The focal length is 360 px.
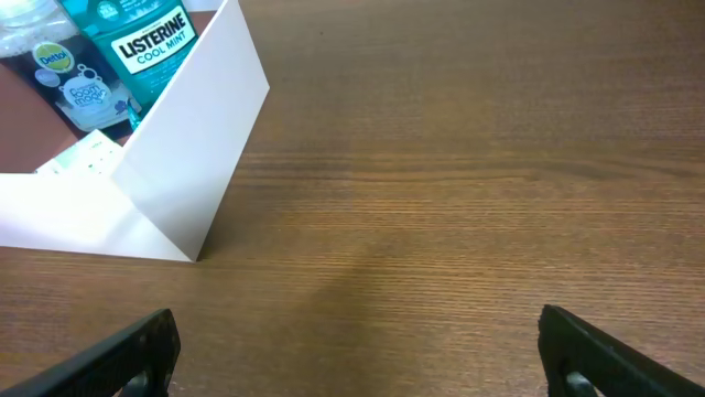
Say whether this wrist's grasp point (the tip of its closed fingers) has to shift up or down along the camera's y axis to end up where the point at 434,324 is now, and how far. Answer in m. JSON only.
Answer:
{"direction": "down", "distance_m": 0.036}

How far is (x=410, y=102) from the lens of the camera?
313mm

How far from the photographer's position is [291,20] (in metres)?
0.434

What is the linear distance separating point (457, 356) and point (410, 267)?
56mm

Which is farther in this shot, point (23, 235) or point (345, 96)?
point (345, 96)

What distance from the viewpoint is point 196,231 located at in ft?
0.799

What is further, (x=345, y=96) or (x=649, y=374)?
(x=345, y=96)

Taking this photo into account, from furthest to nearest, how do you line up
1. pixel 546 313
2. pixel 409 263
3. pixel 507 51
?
pixel 507 51 > pixel 409 263 > pixel 546 313

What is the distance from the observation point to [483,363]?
0.184m

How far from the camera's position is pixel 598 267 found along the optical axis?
0.205 meters

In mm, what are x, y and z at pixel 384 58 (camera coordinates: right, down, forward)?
(36, -139, 359)

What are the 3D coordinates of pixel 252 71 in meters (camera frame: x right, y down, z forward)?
(-0.085, -0.111, 0.313)

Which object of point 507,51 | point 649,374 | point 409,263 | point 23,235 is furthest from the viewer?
point 507,51

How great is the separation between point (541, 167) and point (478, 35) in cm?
18.0

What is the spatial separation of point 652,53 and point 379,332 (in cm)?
33.8

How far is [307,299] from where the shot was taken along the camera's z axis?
21.7 centimetres

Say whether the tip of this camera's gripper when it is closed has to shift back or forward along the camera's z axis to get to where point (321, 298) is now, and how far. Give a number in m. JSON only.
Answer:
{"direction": "forward", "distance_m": 0.122}

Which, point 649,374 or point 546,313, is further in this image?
point 546,313

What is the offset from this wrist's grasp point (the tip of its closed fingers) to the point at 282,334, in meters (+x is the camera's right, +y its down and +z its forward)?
(-0.038, 0.045, 0.112)

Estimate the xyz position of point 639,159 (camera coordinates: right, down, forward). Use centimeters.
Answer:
(20.1, -2.6, 24.5)

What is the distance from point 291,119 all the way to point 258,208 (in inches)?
3.84

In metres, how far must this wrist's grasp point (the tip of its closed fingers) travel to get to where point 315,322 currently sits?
0.121

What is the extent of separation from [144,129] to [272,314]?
0.416 ft

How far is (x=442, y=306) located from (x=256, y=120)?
0.741 ft

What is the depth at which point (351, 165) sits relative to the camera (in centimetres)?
27.7

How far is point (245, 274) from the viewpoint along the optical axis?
0.233 m

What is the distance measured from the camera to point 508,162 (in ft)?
0.850
